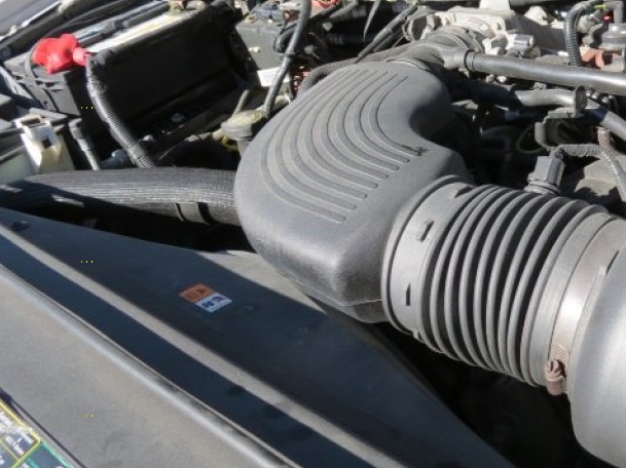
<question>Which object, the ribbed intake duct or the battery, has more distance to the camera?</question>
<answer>the battery</answer>
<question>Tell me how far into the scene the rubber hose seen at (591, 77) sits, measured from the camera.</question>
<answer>39.5 in</answer>
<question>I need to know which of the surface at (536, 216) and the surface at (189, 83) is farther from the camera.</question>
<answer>the surface at (189, 83)</answer>
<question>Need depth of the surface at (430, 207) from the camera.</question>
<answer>33.6 in</answer>
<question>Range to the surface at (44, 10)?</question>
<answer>57.0 in</answer>
